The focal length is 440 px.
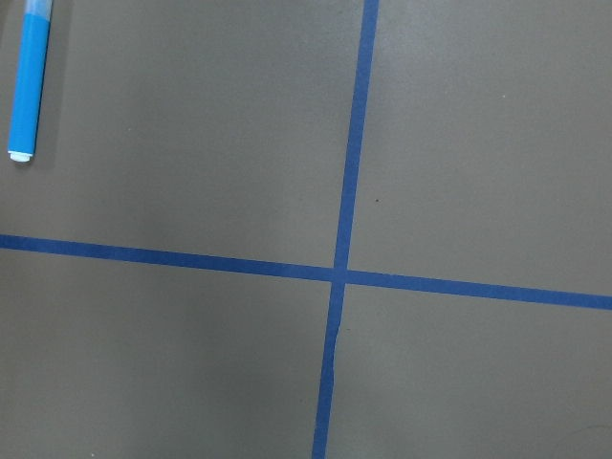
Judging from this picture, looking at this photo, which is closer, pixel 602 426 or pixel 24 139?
pixel 24 139

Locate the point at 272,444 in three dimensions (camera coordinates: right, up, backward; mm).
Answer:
(-25, -161, -327)

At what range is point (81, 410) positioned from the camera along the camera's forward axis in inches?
12.79

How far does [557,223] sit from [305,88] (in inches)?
8.08

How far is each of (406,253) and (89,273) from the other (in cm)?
23.0

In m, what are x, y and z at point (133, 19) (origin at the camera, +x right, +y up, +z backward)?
(-0.120, 0.145, -0.307)

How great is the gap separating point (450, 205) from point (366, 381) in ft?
0.467

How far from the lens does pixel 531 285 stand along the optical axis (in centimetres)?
32.1

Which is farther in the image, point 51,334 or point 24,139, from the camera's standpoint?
point 51,334

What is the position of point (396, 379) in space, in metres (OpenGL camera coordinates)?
(0.066, -0.111, -0.325)

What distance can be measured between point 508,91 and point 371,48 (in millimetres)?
101

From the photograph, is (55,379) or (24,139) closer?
(24,139)

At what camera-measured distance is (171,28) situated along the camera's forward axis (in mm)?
307

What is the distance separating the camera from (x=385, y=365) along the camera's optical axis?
0.324 m

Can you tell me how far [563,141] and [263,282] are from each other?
0.237 meters

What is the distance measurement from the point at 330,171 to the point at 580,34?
0.200 m

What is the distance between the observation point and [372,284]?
32.0cm

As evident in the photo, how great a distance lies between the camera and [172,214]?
1.036 ft

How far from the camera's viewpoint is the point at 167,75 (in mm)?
309

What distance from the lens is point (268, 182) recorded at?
1.033 feet

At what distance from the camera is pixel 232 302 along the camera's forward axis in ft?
1.051
